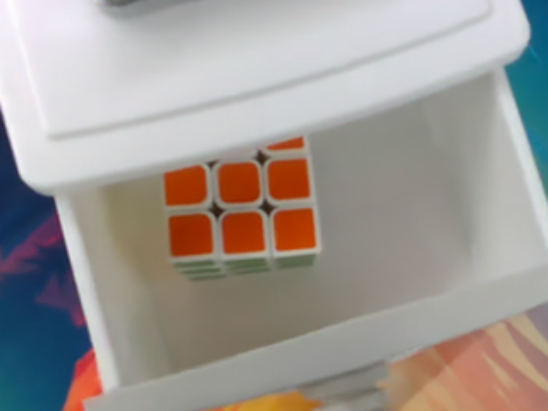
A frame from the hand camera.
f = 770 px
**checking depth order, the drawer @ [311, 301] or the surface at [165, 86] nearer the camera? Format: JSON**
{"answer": "surface at [165, 86]"}

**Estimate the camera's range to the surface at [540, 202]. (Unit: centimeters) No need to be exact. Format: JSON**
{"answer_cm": 25}

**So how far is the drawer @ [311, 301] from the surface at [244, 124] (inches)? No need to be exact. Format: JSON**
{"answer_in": 4}

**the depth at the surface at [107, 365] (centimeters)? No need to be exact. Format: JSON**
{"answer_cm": 24}

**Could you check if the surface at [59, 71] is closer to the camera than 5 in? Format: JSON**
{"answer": false}

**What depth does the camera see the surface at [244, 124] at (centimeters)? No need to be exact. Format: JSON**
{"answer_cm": 25}

